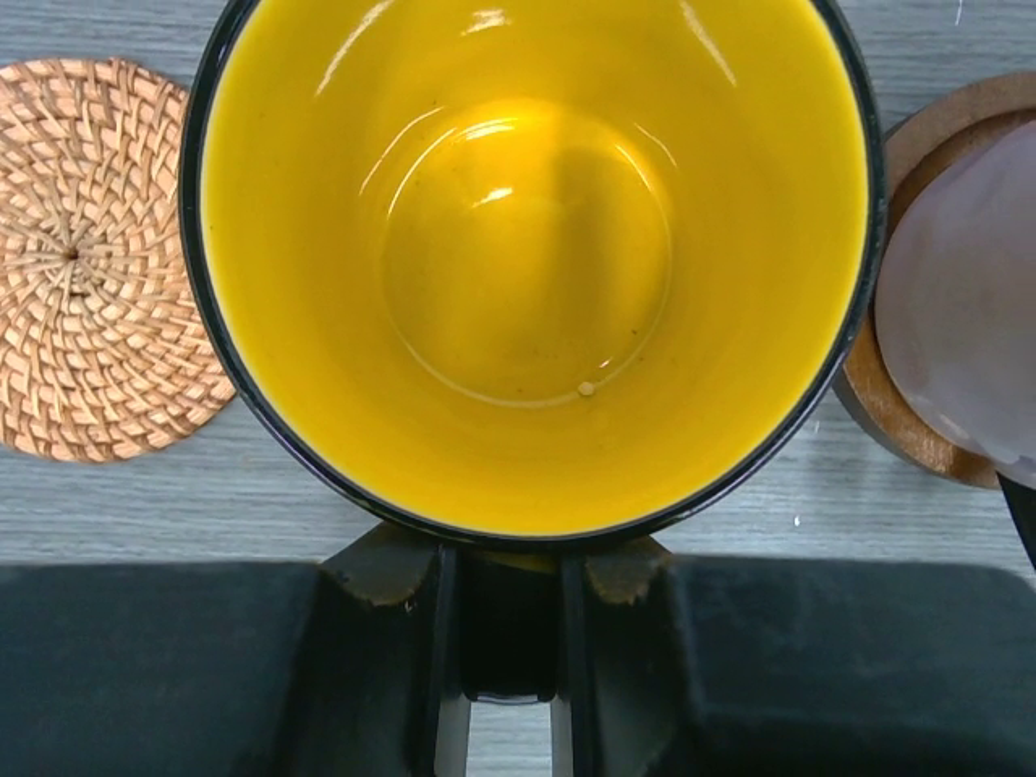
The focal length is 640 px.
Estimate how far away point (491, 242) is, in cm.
14.7
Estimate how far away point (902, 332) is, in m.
0.150
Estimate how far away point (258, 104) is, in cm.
8.7
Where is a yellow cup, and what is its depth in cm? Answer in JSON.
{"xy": [530, 258], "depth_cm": 14.9}
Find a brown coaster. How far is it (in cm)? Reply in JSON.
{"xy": [114, 376], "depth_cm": 16.8}
